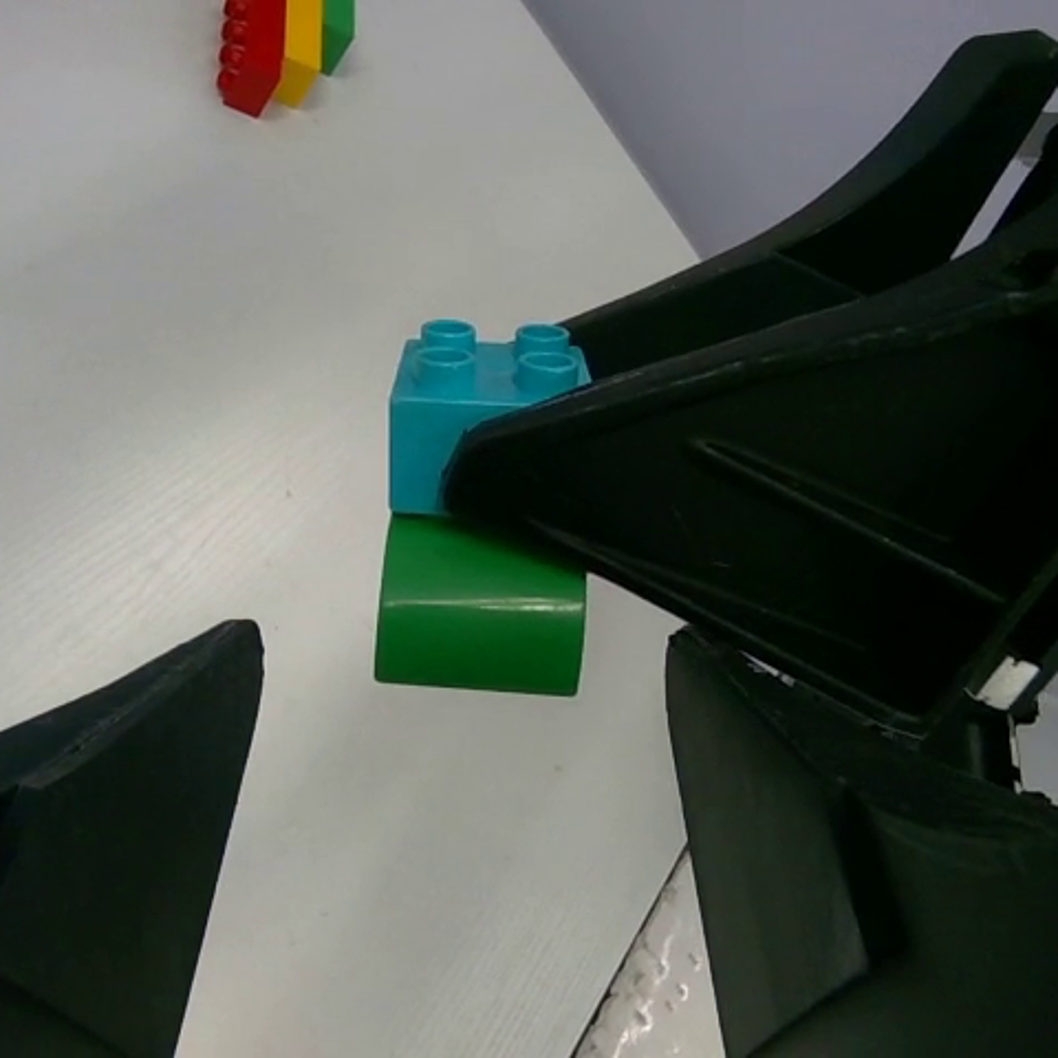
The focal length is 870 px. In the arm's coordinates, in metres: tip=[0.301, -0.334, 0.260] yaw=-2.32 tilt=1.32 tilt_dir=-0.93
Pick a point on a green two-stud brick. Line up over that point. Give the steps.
Green two-stud brick: pixel (481, 616)
Spot straight below the gripper: (457, 640)
Error right in the picture ~ -0.010 m (measured in the arm's xy plane; from this camera angle, the point appears right of the landing spot)
Error up in the picture ~ -0.002 m
Picture right, in the arm's axes = (cos(yaw), sin(yaw)) = (cos(-2.32), sin(-2.32)) = (-0.681, -0.732)
Picture up, in the arm's axes = (-sin(yaw), cos(yaw)) = (0.732, -0.681)
Move = error right * picture right + error up * picture up = -0.010 * (-0.681, -0.732) + (-0.002) * (0.732, -0.681) = (0.005, 0.009) m
Goal = tip + move = (0.301, -0.334) + (0.005, 0.009) = (0.306, -0.325) m
Length of the move = sqrt(0.005**2 + 0.009**2) = 0.010 m
Already lined up (within 0.02 m)? 0.010 < 0.02, so yes
